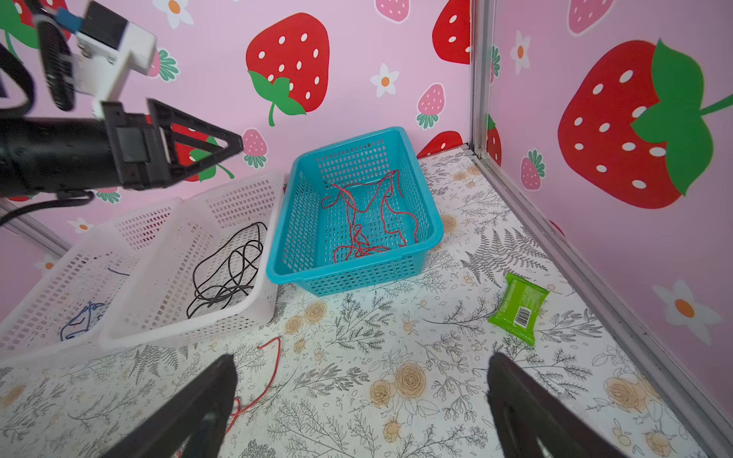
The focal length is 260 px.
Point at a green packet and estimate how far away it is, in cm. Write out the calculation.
Location: (517, 307)
Endpoints: (511, 334), (531, 282)
Apparent span = √((531 − 511)² + (334 − 282)²) = 56 px
True span ≈ 7.5 cm
Distance from the camera = focal length × true span ÷ apparent span = 260 × 7.5 ÷ 56 = 34.8 cm
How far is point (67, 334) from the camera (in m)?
0.54
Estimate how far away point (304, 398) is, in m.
0.35
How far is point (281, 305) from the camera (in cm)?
46.7
